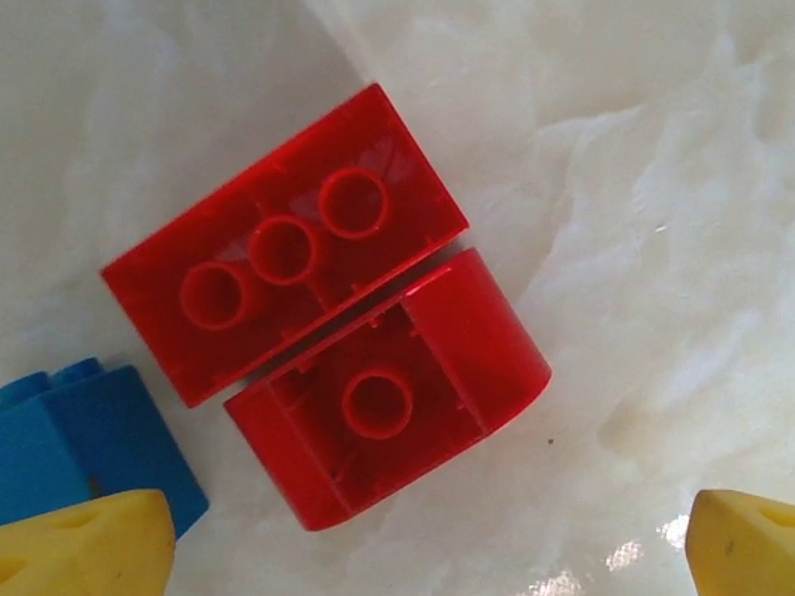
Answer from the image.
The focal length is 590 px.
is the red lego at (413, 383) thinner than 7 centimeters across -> Yes.
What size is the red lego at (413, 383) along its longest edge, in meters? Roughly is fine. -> It's about 0.06 meters long.
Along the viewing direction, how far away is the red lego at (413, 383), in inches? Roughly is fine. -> About 4 inches.
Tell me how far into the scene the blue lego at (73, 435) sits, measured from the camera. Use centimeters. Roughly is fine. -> Its depth is about 11 centimeters.
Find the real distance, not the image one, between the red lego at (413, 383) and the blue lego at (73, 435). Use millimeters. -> The distance is about 63 millimeters.
